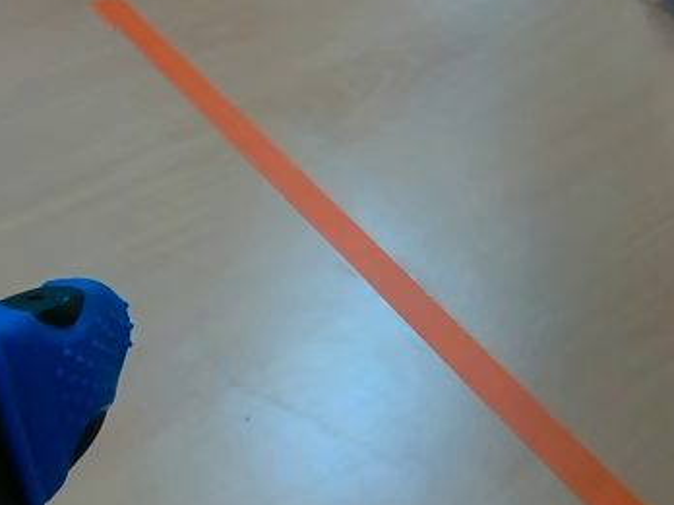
**Could you estimate how far pixel (587, 382) is from the camera (cm)? No need to be exact. Leave out the unit.**
35

**Can you tell how far pixel (299, 273) is from the camera (cm)? No need to be exact. Leave out the unit.**
39

**Please tell me the depth of pixel (440, 80) as seen from the camera. Give it in cm. No need to be exact. Leave out the unit.**
49

**Estimate, in the real 3D scene, the distance from pixel (31, 252) to pixel (316, 260). Give it in cm. No need to be exact. Leave out the unit.**
15

